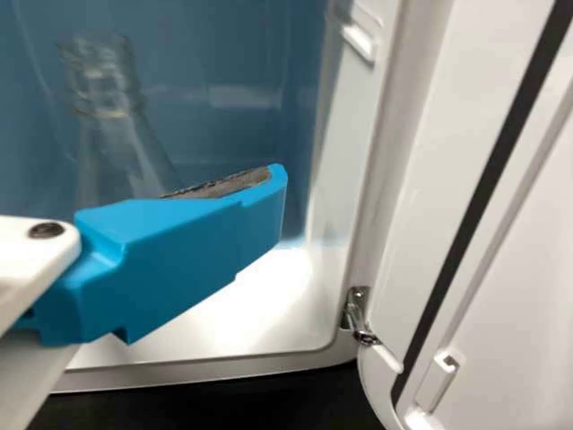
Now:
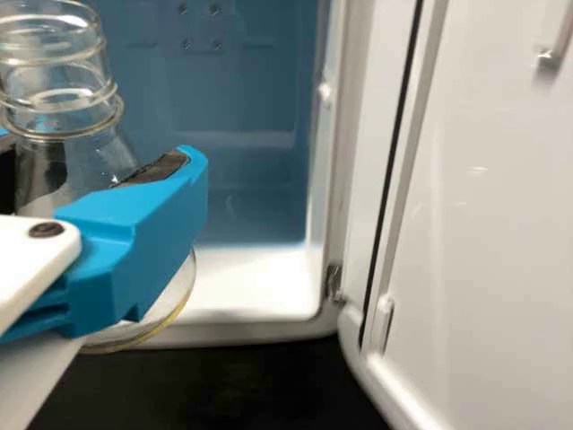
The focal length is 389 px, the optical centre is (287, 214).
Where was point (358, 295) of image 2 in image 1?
[397, 336]
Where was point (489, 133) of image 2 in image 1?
out of view
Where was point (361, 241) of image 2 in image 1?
[412, 267]
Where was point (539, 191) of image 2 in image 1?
out of view
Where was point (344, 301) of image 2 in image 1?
[373, 338]
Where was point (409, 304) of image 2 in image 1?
[496, 373]
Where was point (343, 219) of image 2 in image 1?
[379, 228]
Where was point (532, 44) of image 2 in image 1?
out of view
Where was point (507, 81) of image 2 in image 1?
out of view
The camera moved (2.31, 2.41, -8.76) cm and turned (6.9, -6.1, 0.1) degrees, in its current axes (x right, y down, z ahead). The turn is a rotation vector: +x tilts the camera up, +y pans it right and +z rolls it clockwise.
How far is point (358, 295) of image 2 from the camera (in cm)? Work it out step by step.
Same point in image 1: (397, 336)
Lens distortion: small
With the camera's turn undone = (397, 336) rotated by (-6.9, 6.1, -0.1) degrees = (450, 395)
Parallax in y = 395 - 295 = 100 px
Pixels from centre = 395 - 214 = 181 px
Depth = (focal length * move down - pixels from centre * move ahead) / parallax = (389 * 2.41 - 181 * (-8.76)) / 100 = (937.49 - (-1585.56)) / 100 = 2523.05 / 100 = 25.2 cm
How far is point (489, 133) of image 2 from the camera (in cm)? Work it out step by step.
Same point in image 1: out of view, so can't triangulate
Depth: about 15.2 cm
